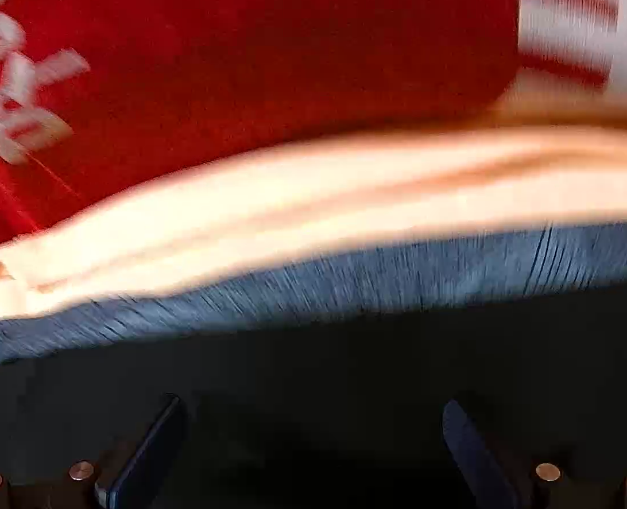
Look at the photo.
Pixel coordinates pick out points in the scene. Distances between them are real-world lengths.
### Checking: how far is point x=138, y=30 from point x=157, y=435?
6.1 inches

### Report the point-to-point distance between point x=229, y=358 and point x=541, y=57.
8.0 inches

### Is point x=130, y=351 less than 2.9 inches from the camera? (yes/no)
no

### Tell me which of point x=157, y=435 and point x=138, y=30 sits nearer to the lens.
point x=157, y=435

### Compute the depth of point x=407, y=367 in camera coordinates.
5.1 inches

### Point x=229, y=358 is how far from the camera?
5.6 inches

